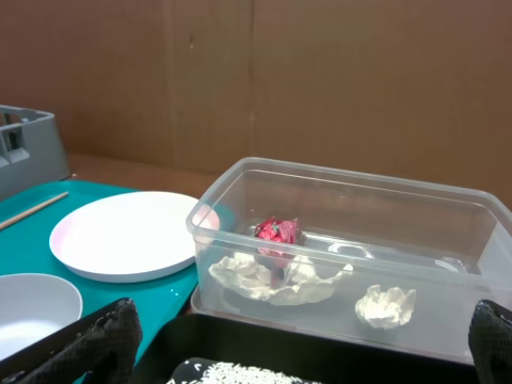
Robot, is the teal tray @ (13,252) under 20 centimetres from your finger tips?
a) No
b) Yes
a
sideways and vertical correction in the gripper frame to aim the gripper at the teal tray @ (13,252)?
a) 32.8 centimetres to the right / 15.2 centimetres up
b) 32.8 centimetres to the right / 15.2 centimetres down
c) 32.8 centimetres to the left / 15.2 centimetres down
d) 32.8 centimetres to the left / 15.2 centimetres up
c
